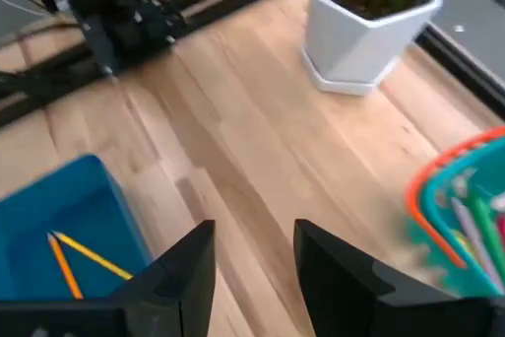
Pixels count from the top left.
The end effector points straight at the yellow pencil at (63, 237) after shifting 8.8 inches to the left and 6.4 inches down.
